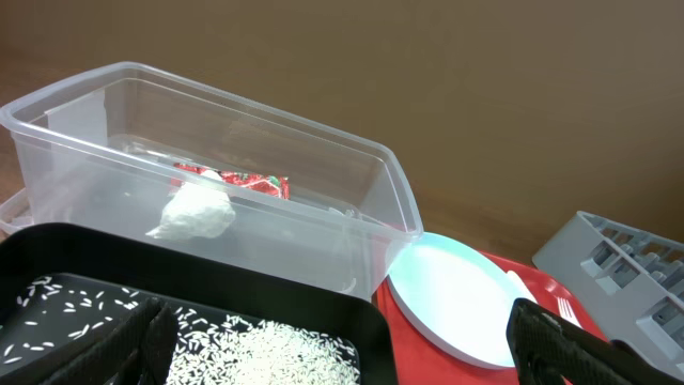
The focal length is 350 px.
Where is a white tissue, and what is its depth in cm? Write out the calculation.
Location: (198, 214)
Edges: (169, 202), (217, 235)
Size in the image = √((217 - 169)² + (235 - 202)²) = 58 px
Real size ≈ 4.2 cm
Distance = focal length × real size / size in the image = 350 × 4.2 / 58 = 25.3 cm
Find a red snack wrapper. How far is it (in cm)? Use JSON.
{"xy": [271, 185], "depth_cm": 41.9}
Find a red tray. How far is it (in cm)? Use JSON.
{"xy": [425, 367], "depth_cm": 30.0}
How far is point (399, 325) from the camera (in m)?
0.33
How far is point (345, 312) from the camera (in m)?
0.29
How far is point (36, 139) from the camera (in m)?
0.22
